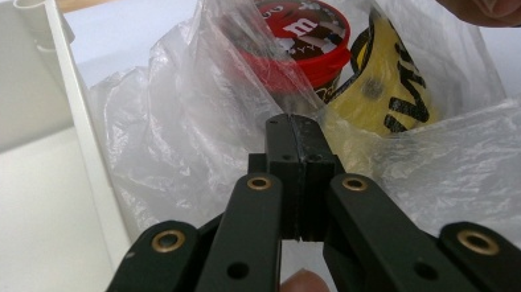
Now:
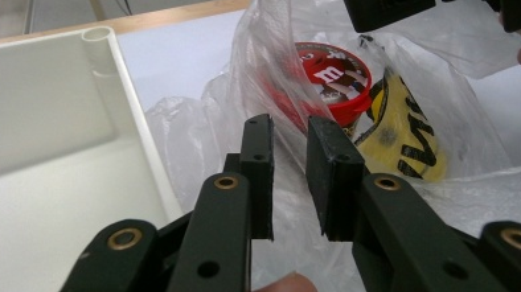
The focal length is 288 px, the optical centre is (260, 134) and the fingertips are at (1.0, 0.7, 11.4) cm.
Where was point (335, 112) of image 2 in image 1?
[307, 70]
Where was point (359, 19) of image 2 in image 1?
out of view
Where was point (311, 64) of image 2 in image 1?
[280, 16]
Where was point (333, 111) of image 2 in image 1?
[305, 69]
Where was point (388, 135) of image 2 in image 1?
[373, 85]
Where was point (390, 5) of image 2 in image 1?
out of view
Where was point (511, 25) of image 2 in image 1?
out of view
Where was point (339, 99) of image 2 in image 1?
[312, 54]
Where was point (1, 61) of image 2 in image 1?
out of view
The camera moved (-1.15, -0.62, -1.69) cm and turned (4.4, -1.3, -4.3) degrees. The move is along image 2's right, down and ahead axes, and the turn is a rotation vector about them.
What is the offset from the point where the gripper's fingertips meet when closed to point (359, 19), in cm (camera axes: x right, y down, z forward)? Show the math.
Match in image 1: out of view, so can't triangulate
Estimated depth ≈ 14.8 cm
Right of the camera = (x - centre x) * depth / focal length = (359 - 260) * 14.8 / 288 = 5.1 cm
Down from the camera = (y - centre y) * depth / focal length = (19 - 134) * 14.8 / 288 = -5.9 cm
Offset = (right, down, depth) - fingertips = (5.1, -5.9, 14.8) - (1.0, 0.7, 11.4) = (4.1, -6.6, 3.4) cm
Between the fingers? no
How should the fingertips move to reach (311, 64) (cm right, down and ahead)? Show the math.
Match in image 1: (280, 16)
Lens distortion: small
Corrected for the turn = (280, 16) rotated by (-4.4, 1.3, 4.3) degrees = (294, 43)
Disparity in y = 43 - 64 = -21 px
Pixels from centre = 43 - 134 = -91 px
Depth = (focal length * move down - pixels from centre * move ahead) / disparity = (288 * (-0.62) - (-91) * (-1.69)) / (-21) = (-178.56 - 153.79) / (-21) = -332.35 / (-21) = 15.8 cm
Right of the camera = (x - centre x) * depth / focal length = (311 - 260) * 15.8 / 288 = 2.8 cm
Down from the camera = (y - centre y) * depth / focal length = (64 - 134) * 15.8 / 288 = -3.8 cm
Offset = (right, down, depth) - fingertips = (2.8, -3.8, 15.8) - (1.0, 0.7, 11.4) = (1.8, -4.5, 4.4) cm
Between the fingers? no
